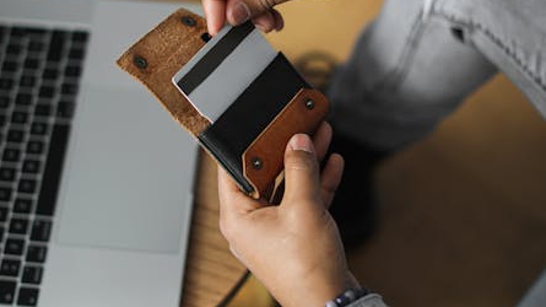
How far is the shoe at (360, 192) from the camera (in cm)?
133.9
